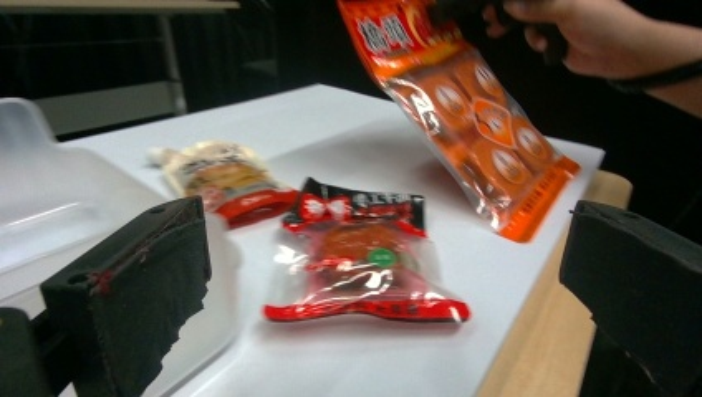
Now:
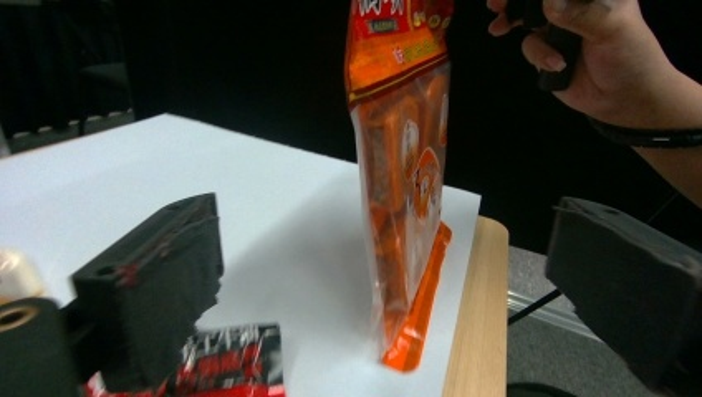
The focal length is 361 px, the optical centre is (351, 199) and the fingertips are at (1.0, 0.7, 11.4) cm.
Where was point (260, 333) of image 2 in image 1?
[411, 198]
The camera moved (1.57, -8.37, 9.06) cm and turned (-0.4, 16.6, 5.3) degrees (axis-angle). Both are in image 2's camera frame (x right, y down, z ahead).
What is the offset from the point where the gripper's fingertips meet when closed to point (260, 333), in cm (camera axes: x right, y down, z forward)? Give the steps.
Same point in image 1: (411, 198)
Lens distortion: small
Without the rotation = (411, 198) rotated by (0.4, -16.6, -5.3) degrees = (305, 195)
Shift in y = 195 - 333 = -138 px
Pixels from centre = 195 - 199 = -4 px
Depth = (focal length * move down - pixels from centre * move ahead) / shift = (361 * (-8.37) - (-4) * 9.06) / (-138) = (-3021.57 - (-36.24)) / (-138) = -2985.33 / (-138) = 21.6 cm
Right of the camera = (x - centre x) * depth / focal length = (260 - 351) * 21.6 / 361 = -5.4 cm
Down from the camera = (y - centre y) * depth / focal length = (333 - 199) * 21.6 / 361 = 8.0 cm
From the fingertips = (right, down, depth) - fingertips = (-5.4, 8.0, 21.6) - (1.0, 0.7, 11.4) = (-6.4, 7.3, 10.2) cm
Between the fingers? no
